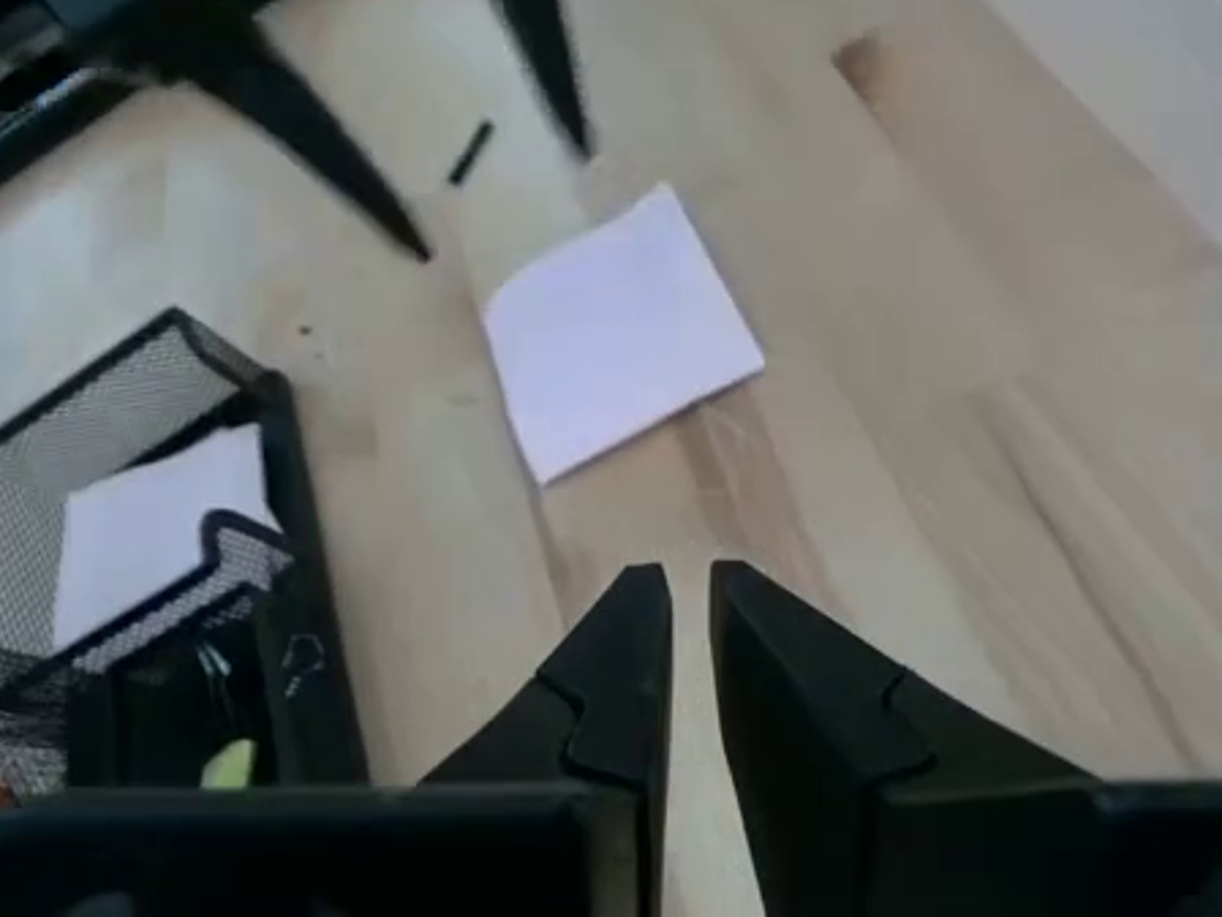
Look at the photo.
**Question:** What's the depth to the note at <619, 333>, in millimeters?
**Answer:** 267 mm

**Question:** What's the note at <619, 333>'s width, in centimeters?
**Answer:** 7.4 cm

